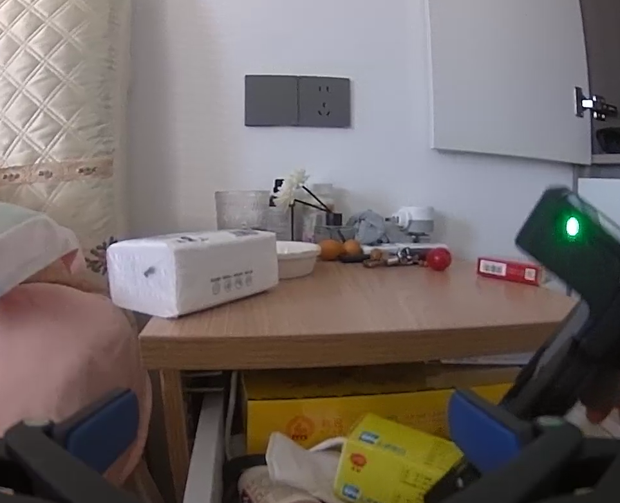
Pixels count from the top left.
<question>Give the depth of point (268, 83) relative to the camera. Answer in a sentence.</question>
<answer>Measured from the camera, point (268, 83) is 0.739 metres away.</answer>
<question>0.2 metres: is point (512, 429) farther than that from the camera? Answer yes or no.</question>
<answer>no</answer>
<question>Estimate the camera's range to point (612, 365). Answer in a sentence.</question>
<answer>The range from the camera to point (612, 365) is 0.189 metres.</answer>
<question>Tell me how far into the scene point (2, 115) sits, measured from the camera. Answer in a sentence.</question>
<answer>The distance from the camera to point (2, 115) comes out to 0.547 metres.</answer>
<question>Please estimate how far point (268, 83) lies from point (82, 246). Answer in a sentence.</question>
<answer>Point (268, 83) and point (82, 246) are 0.385 metres apart.</answer>
